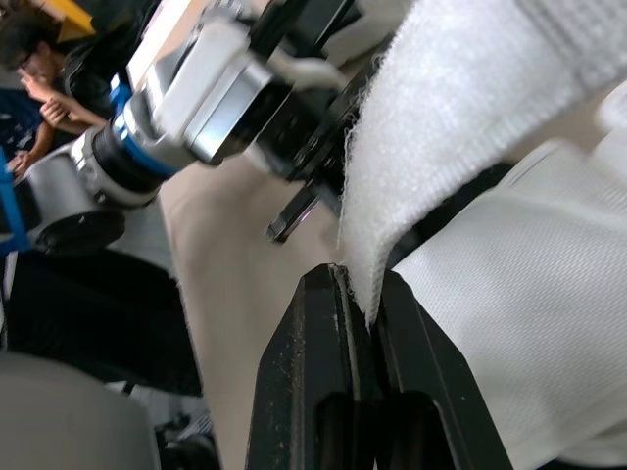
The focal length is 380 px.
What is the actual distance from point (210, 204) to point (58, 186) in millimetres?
118

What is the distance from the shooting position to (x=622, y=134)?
0.15 meters

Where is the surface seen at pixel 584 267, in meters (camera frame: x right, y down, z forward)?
(0.103, 0.011, 0.144)

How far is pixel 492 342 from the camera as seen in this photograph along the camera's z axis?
0.513 feet

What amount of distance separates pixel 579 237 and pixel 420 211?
0.410 feet

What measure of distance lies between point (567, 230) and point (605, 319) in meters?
0.04

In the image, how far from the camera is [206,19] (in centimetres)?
19.9

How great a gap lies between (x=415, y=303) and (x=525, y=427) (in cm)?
10.8

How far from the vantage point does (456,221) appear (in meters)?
0.18

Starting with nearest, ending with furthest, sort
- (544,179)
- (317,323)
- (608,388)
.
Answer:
(317,323) < (608,388) < (544,179)

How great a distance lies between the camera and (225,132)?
0.15 meters

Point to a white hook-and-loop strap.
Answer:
(431,147)

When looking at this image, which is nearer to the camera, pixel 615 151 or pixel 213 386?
pixel 615 151

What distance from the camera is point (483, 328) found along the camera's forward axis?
16.1 cm

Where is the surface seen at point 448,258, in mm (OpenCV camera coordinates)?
(64, 10, 181)

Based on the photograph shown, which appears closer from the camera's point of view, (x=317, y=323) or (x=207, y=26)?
(x=317, y=323)

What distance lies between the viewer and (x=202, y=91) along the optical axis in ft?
0.47

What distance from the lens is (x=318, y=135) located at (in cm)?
17.6
